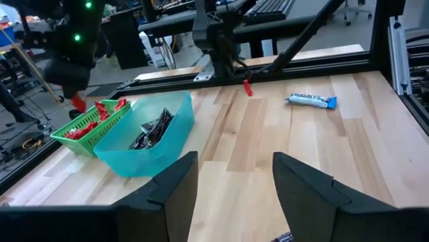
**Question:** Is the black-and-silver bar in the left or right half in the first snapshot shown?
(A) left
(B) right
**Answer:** B

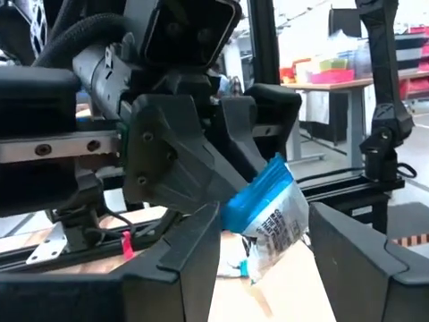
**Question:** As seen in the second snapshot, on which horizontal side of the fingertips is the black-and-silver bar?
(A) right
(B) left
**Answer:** B

